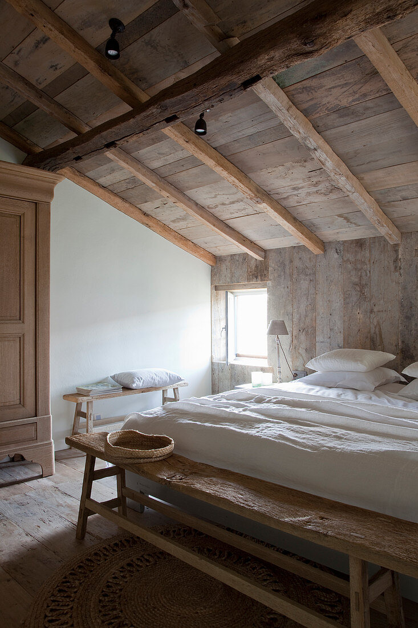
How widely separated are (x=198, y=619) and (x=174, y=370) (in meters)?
3.16

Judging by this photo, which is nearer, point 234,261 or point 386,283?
point 386,283

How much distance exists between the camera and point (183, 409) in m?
2.38

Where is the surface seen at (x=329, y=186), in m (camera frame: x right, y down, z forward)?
(0.89, -0.94, 3.25)

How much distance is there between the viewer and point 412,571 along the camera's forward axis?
1118mm

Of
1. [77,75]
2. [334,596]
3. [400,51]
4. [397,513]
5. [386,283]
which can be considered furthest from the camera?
[386,283]

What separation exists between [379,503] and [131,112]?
242cm

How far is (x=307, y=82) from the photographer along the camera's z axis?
239cm

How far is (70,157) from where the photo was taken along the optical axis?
3094 mm

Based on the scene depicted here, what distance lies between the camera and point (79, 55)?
254 cm

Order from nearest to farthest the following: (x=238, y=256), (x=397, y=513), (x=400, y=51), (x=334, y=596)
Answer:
(x=397, y=513) → (x=334, y=596) → (x=400, y=51) → (x=238, y=256)

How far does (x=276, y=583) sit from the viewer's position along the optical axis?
5.83ft

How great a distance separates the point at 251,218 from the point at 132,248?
1.20 m

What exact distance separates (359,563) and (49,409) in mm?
2475

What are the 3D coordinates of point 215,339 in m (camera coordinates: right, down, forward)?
(0.07, 0.30, 5.11)

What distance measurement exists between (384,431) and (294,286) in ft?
8.36

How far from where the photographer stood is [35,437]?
3078mm

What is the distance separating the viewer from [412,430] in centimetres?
188

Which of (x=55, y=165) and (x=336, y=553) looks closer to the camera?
(x=336, y=553)

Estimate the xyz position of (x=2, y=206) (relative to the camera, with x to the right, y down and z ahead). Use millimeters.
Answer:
(-1403, -730, 2979)

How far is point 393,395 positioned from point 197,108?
7.20 ft

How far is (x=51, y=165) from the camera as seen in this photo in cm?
325

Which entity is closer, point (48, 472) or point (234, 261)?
point (48, 472)
